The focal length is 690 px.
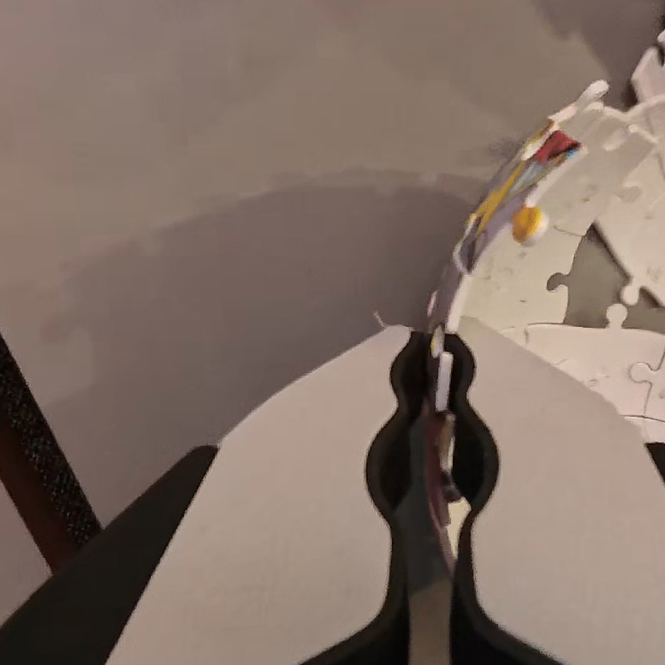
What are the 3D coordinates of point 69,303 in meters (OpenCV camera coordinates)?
(-0.052, -0.005, 0.152)

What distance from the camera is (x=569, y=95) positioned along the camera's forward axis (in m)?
0.176

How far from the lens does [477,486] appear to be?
0.316ft

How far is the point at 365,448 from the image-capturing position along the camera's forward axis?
0.093 m

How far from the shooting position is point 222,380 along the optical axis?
16.1cm

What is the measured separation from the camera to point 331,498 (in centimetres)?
8.5

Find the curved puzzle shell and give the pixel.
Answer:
[555, 222]

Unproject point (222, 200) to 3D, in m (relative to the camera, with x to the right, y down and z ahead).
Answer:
(-0.022, -0.027, 0.158)

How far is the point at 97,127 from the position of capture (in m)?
0.151

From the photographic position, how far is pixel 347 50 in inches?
6.35

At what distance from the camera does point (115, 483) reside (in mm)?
157
